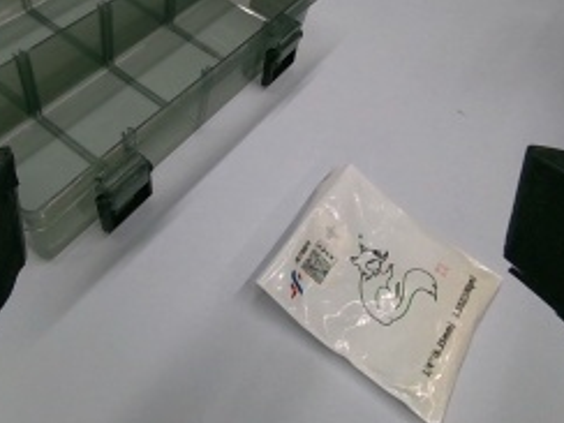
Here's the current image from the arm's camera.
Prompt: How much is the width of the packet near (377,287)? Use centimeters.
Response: 8.5 cm

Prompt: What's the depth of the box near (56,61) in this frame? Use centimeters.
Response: 23.1 cm

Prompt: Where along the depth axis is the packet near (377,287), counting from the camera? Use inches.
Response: 8.4 in

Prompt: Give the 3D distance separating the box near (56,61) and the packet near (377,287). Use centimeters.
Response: 17.6 cm

